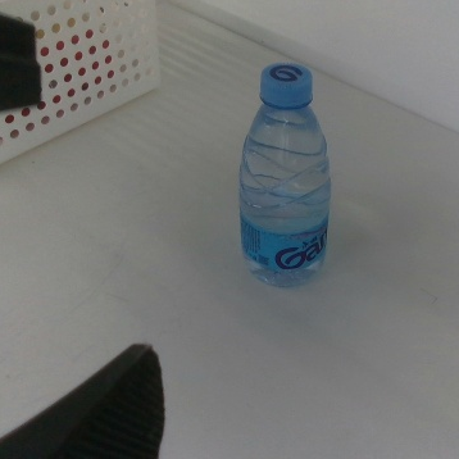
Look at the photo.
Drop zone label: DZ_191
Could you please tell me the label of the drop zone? The drop zone label is DZ_191.
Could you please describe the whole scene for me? A clear plastic bottle with a blue cap and a blue label stands upright on a pale, plain surface. Part of a white container with rows of round holes is visible at the upper left, with some red showing through the holes. Dark gripper parts reach in from the left side and the lower left.
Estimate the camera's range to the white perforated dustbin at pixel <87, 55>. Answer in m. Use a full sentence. The distance from the camera to the white perforated dustbin at pixel <87, 55> is 0.538m.
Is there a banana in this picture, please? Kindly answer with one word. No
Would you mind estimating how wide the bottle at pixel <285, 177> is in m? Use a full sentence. To grasp the bottle at pixel <285, 177>, the gripper must open about 0.060m.
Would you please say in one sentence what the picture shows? The picture shows a small plastic bottle with a blue cap on a pale surface, with part of a white perforated container and dark gripper parts at the edges.
